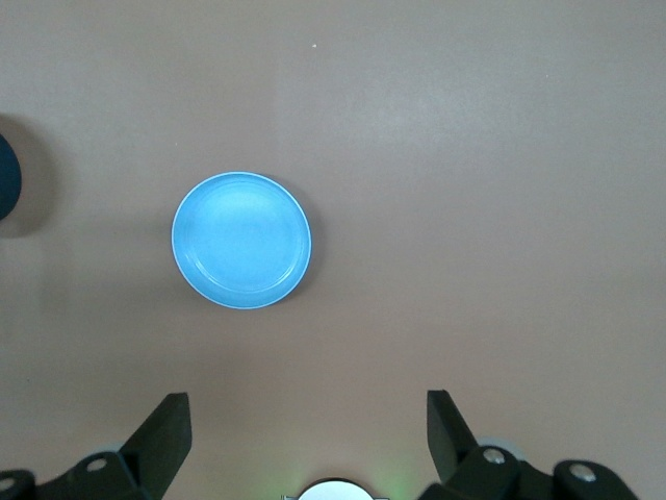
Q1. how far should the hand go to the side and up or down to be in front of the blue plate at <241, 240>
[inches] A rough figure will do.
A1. Just 5 inches left and 1 inch up.

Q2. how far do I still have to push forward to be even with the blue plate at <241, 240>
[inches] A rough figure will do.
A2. 17 inches.

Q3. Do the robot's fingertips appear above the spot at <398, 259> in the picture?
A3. No.

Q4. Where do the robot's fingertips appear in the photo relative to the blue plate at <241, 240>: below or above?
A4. In the photo, the robot's fingertips are below the blue plate at <241, 240>.

